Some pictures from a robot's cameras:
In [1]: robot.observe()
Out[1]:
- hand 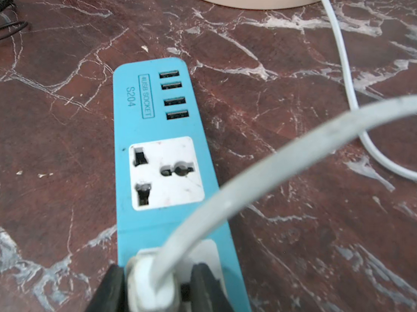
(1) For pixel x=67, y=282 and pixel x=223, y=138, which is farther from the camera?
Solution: Pixel x=223, y=138
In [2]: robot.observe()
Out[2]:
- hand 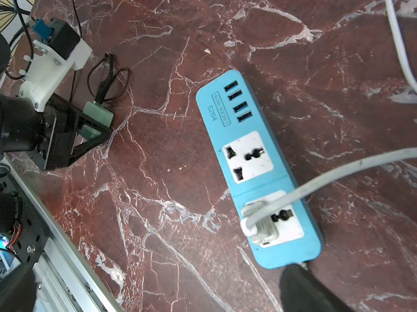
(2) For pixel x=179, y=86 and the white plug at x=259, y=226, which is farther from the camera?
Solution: Pixel x=179, y=86
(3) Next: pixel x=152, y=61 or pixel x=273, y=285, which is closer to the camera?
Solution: Pixel x=273, y=285
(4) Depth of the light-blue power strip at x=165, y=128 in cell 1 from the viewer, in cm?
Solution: Approximately 13.8cm
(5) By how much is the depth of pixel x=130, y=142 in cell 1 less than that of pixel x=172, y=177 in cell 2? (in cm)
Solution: 16.2cm
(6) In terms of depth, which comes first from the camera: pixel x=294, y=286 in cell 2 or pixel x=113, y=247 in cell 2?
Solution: Pixel x=294, y=286 in cell 2
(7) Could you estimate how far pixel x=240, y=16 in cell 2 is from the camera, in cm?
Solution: Approximately 28.2cm
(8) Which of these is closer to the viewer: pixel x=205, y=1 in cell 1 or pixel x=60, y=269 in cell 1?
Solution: Pixel x=60, y=269 in cell 1
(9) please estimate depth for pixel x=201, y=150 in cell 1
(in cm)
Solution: Approximately 13.4cm
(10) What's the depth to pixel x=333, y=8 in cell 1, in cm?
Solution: Approximately 25.7cm
